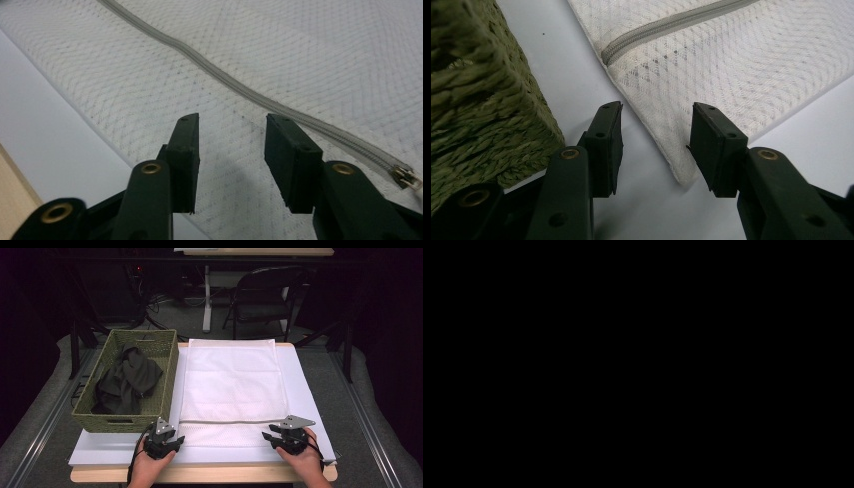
Measured from the camera, point (389, 193) is 12.3 centimeters away.
The camera is separated from the zipper at pixel (238, 87) by 17.2 centimeters.
Between point (327, 21) and point (74, 146), the nearer to the camera turns out to be point (74, 146).
Measured from the camera, point (245, 147) is 14.8 centimeters away.
The range from the camera to point (150, 137) is 15.3 centimeters.
The distance of point (245, 147) from point (74, 146) is about 11.6 centimeters.
